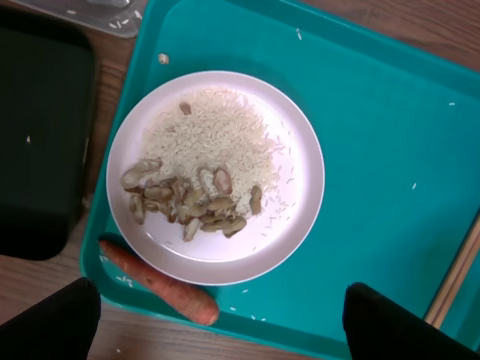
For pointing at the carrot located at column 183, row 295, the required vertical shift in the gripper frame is down.
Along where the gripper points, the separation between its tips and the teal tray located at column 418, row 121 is 22.6 cm.
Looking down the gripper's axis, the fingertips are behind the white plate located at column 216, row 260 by 17.4 cm.
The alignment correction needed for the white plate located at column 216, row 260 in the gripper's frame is 0.5 cm to the left and 13.2 cm down.
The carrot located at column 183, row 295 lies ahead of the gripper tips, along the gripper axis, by 14.7 cm.
